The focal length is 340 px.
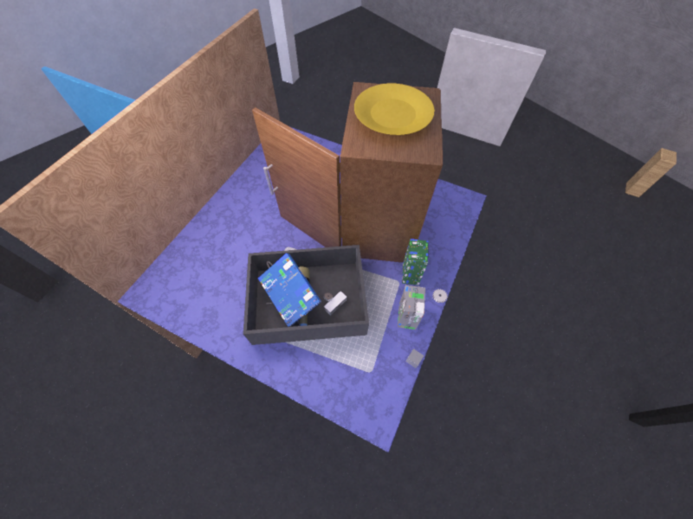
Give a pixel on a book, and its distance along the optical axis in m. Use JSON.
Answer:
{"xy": [289, 290], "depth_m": 1.157}

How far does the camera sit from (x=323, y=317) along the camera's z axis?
1232 mm

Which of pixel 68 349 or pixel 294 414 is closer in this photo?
pixel 294 414

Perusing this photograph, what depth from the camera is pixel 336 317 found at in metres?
1.232

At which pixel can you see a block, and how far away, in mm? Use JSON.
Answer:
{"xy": [414, 358], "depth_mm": 1124}

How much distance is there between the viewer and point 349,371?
3.745ft

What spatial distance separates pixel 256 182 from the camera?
1564 millimetres

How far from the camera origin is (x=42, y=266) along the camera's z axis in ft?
7.361

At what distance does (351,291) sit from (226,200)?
0.703 m

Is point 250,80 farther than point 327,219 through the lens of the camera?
Yes

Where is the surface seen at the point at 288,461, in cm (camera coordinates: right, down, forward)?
(-28.8, 99.7, 169.3)

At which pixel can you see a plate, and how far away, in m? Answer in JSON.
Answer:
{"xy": [394, 109], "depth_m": 1.010}

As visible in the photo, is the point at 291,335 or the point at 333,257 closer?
the point at 291,335

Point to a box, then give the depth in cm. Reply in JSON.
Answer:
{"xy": [415, 261], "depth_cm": 115.6}

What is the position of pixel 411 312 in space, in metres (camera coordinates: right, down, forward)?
(0.207, 0.168, 1.086)

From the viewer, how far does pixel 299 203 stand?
1.255 metres

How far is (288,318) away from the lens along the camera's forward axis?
1.148 metres

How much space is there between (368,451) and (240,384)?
0.759 metres

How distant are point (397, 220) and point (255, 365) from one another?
67.4 cm

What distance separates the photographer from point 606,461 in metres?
1.696

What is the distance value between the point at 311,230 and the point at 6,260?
70.45 inches
